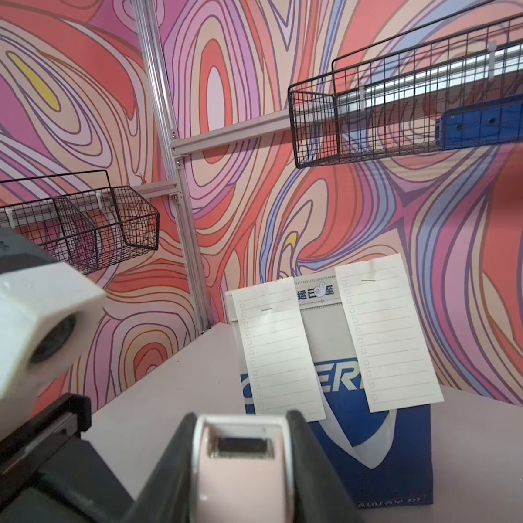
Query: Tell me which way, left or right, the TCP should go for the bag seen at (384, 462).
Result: right
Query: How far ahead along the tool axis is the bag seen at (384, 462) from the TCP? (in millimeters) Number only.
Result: 136
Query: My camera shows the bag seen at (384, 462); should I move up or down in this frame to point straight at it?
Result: down
